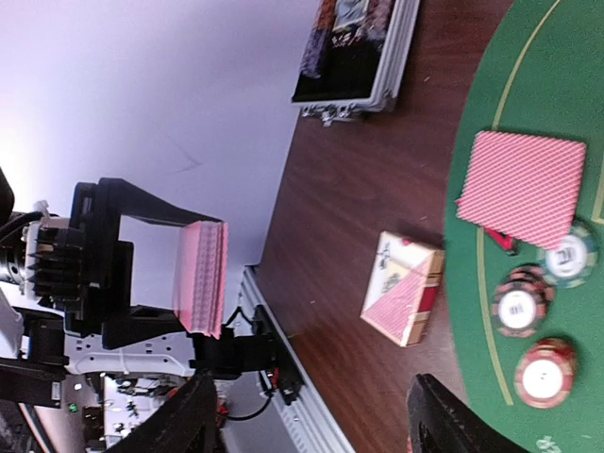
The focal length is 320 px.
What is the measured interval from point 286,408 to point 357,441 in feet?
0.605

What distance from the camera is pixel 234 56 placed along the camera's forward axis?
497 mm

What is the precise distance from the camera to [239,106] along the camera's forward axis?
21.23 inches

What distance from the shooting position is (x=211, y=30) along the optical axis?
1.514ft

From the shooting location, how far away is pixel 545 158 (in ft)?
0.556

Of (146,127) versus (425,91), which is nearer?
(425,91)

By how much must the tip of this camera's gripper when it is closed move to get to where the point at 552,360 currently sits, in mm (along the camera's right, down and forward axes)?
(151, 30, 53)

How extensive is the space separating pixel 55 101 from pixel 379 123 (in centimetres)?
52.5

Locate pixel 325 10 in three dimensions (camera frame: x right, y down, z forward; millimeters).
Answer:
(27, -312, 397)

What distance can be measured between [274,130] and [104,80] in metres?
0.327

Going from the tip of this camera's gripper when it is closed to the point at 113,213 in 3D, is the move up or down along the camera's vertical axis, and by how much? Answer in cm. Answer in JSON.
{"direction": "up", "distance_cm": 6.1}

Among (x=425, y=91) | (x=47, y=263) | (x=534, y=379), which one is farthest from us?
(x=425, y=91)

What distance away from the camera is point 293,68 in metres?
0.544

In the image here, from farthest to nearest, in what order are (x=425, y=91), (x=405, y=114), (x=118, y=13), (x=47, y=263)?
(x=118, y=13) > (x=405, y=114) > (x=425, y=91) > (x=47, y=263)

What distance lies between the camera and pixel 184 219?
0.196 m

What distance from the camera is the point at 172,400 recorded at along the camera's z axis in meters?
0.073

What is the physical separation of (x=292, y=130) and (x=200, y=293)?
1.593ft

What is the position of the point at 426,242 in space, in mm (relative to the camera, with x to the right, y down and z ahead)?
(108, 16, 278)

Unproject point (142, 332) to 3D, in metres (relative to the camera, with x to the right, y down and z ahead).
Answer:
(-0.104, 0.069, 0.178)

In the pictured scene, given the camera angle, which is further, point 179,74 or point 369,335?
point 179,74

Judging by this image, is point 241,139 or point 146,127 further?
point 241,139

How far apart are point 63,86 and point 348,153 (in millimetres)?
486

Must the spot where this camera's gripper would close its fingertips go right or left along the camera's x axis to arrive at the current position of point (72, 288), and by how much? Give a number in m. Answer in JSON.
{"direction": "left", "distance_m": 0.097}

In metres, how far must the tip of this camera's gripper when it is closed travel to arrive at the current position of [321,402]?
0.357

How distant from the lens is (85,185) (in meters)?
0.172

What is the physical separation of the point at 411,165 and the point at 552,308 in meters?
0.187

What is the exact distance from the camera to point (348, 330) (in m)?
0.362
